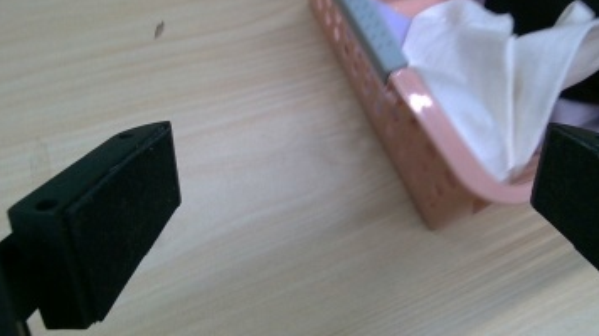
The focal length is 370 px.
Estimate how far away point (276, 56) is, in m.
0.26
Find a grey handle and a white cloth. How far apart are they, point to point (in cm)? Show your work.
Grey handle: pixel (364, 26), depth ≈ 16.0 cm
White cloth: pixel (495, 84), depth ≈ 19.8 cm
Offset in the image plane ≈ 7.8 cm
Depth offset = 19.8 − 16.0 = 3.8 cm
Straight-line distance = √(offset in the image plane² + depth offset²) = √(7.8² + 3.8²) = 8.7 cm
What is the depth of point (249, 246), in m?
0.19
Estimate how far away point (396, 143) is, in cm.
20.5
